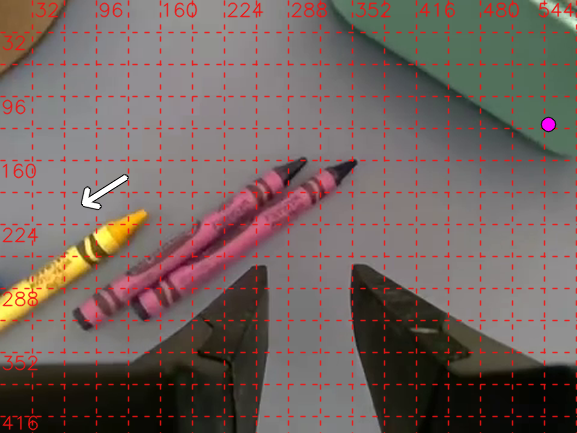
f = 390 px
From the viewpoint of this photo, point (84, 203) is 5.2 inches away.
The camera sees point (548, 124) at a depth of 5.7 inches.
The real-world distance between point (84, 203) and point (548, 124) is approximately 6.6 inches.
